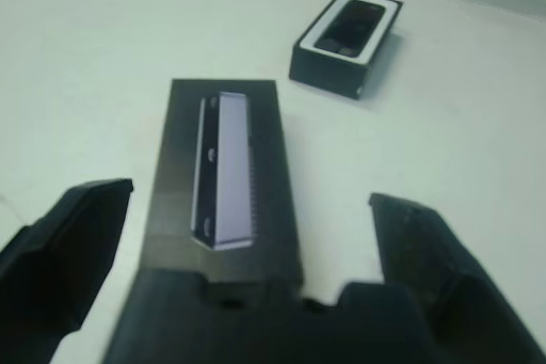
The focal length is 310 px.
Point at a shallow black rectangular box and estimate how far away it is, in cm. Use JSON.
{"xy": [170, 248], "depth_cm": 10.4}
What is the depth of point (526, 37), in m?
0.261
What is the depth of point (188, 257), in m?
0.103
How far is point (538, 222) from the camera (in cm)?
14.8
